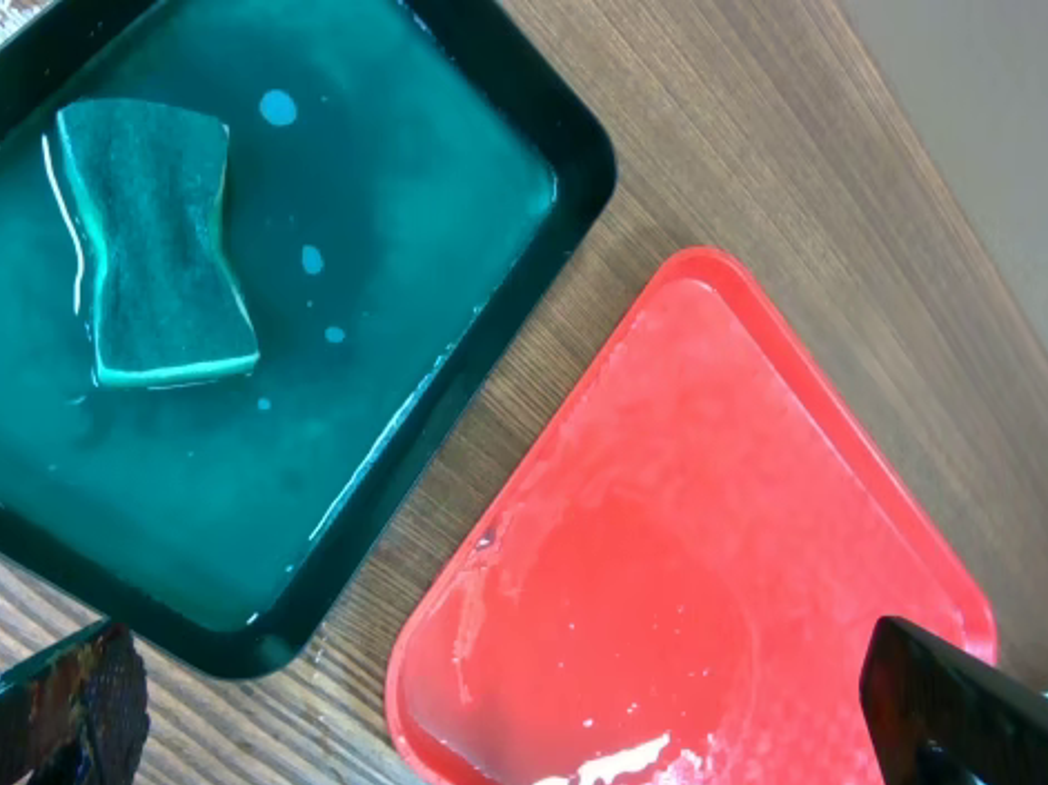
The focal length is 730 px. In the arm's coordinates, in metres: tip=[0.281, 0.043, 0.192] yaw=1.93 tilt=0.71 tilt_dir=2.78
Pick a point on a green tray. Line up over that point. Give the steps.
Green tray: pixel (194, 501)
Going straight down, the gripper lands at: (234, 516)
Gap right in the image ~ -0.015 m
Gap up in the image ~ 0.007 m
Image right, in the arm's axes = (cos(yaw), sin(yaw)) = (cos(1.93), sin(1.93)) = (-0.352, 0.936)
Image up, in the arm's axes = (-sin(yaw), cos(yaw)) = (-0.936, -0.352)
Move = gap right * image right + gap up * image up = -0.015 * (-0.352, 0.936) + 0.007 * (-0.936, -0.352) = (-0.001, -0.017) m
New position = tip + move = (0.281, 0.043) + (-0.001, -0.017) = (0.280, 0.026) m
Length of the move = sqrt((-0.001)**2 + (-0.017)**2) = 0.017 m
Lined up before moving (within 0.02 m)? 0.017 < 0.02, so yes
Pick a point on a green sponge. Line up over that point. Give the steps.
Green sponge: pixel (143, 147)
Going straight down, the gripper lands at: (234, 516)
Gap right in the image ~ -0.037 m
Gap up in the image ~ 0.125 m
Image right, in the arm's axes = (cos(yaw), sin(yaw)) = (cos(1.93), sin(1.93)) = (-0.352, 0.936)
Image up, in the arm's axes = (-sin(yaw), cos(yaw)) = (-0.936, -0.352)
Move = gap right * image right + gap up * image up = -0.037 * (-0.352, 0.936) + 0.125 * (-0.936, -0.352) = (-0.104, -0.079) m
New position = tip + move = (0.281, 0.043) + (-0.104, -0.079) = (0.177, -0.036) m
Length of the move = sqrt((-0.104)**2 + (-0.079)**2) = 0.131 m
Lined up before moving (within 0.02 m)? 0.131 >= 0.02, so no
